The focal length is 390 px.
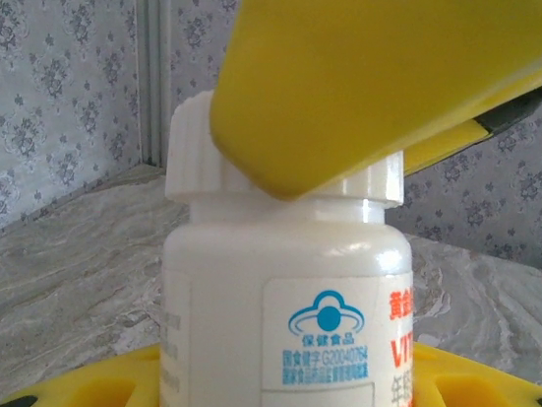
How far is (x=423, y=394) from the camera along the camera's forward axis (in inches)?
2.48

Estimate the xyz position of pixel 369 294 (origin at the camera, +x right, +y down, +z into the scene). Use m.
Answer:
(0.015, 0.014, 0.057)

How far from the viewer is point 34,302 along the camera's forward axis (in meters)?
0.382

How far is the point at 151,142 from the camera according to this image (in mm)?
739

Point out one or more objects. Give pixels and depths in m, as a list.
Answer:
- small white pill bottle [283,331]: 0.054 m

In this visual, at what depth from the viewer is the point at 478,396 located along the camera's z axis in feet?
0.223

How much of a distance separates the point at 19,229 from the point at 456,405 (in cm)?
54.6

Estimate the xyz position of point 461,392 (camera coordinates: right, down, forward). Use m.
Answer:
(0.035, 0.035, 0.069)

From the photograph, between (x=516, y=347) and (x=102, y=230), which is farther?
(x=102, y=230)

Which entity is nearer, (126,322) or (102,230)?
(126,322)

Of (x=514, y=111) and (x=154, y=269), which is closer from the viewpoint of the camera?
(x=514, y=111)

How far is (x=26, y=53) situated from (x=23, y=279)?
0.270 m

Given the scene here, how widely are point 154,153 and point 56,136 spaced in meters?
0.220

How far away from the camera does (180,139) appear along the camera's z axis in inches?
2.61

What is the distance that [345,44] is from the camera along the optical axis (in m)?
0.040

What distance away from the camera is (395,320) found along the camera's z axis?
0.060 meters

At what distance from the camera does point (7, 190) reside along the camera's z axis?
48.7 centimetres

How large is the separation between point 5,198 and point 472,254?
0.645 meters
